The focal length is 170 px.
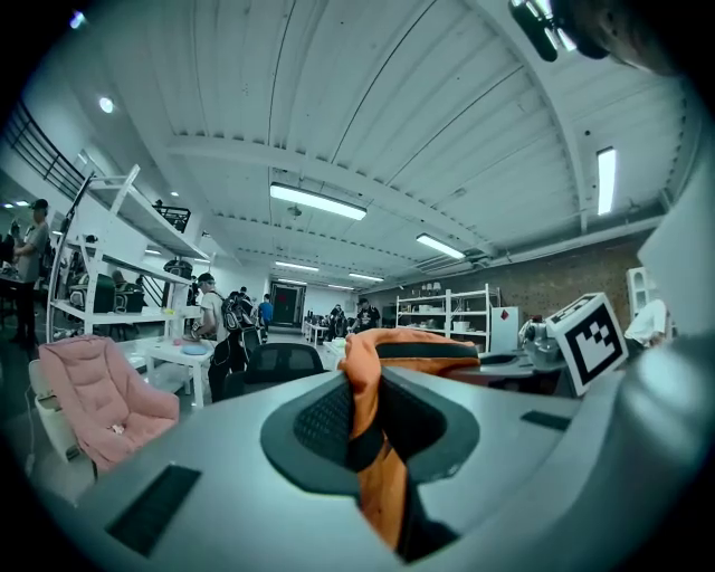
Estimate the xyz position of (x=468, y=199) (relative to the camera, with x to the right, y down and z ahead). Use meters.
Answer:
(1.536, -1.178, 1.982)

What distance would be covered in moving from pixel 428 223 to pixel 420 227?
175 millimetres

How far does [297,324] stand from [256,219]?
3286 millimetres

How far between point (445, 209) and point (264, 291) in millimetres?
4882

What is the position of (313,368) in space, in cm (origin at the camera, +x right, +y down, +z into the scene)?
(-21.2, 39.5, 72.0)

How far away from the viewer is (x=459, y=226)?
8.540 ft

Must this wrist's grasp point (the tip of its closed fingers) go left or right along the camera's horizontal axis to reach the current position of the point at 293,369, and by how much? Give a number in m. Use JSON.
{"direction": "left", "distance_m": 0.308}

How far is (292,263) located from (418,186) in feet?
12.027

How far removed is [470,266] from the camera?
3600 mm

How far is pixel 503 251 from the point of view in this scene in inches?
122.01

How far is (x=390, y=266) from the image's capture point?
191.45 inches

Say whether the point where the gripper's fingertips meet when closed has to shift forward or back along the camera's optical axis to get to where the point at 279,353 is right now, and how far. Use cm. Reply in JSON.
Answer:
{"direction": "forward", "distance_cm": 57.2}

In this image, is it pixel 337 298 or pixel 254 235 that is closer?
pixel 254 235

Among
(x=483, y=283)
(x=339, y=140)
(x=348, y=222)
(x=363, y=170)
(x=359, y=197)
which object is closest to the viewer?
(x=339, y=140)

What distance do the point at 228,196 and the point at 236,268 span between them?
272.8cm

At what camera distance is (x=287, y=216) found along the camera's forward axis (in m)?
2.838

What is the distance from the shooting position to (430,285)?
433.2cm

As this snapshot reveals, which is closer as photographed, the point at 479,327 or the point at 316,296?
the point at 479,327

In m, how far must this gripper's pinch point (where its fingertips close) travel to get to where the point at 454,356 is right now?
0.116

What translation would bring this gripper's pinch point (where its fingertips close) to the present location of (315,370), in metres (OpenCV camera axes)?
(-0.210, 0.351, 0.607)

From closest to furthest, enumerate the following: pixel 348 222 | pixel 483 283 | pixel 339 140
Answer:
pixel 339 140
pixel 348 222
pixel 483 283

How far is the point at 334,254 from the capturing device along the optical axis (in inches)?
175.80

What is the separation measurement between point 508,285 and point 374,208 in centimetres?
324.1

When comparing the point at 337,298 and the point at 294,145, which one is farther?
the point at 337,298

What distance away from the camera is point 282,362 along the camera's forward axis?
0.675m

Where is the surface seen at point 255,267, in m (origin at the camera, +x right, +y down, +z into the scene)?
(-3.068, -0.462, 4.514)

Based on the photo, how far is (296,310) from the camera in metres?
5.022
